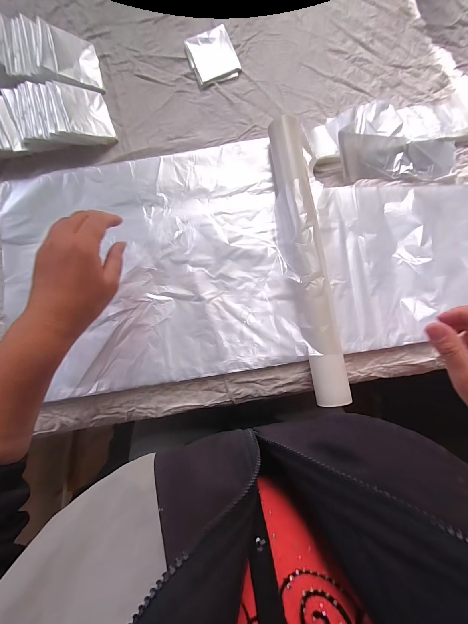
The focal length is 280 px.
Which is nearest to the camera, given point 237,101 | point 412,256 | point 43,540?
point 43,540

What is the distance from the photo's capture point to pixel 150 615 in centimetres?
11.5

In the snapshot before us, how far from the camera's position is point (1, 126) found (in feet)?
1.283

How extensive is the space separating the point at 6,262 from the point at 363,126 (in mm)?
518

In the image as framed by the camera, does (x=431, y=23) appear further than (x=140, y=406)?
Yes

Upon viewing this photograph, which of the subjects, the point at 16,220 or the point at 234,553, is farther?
the point at 16,220

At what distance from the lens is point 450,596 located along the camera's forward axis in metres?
0.119

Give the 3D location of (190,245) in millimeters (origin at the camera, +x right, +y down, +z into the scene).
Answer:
(-57, -89, 373)

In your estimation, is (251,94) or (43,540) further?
(251,94)

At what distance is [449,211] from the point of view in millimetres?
369

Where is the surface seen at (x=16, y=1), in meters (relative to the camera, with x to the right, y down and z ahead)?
(-0.361, -0.515, 0.467)

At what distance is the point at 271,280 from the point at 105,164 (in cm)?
29.5

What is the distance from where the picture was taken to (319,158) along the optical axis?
1.269ft

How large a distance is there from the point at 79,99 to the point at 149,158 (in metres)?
0.133

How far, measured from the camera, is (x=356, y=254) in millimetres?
369

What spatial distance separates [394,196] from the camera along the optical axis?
1.228ft

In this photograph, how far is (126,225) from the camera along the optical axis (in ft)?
1.270

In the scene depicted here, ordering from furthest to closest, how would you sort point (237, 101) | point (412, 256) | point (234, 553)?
point (237, 101) → point (412, 256) → point (234, 553)

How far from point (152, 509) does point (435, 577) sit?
15.6 cm

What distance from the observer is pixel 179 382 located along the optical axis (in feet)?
1.185

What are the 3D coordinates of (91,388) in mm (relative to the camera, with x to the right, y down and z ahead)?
(-178, 96, 352)

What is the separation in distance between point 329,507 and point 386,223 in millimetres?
340

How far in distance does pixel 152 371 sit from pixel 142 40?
51.4 cm
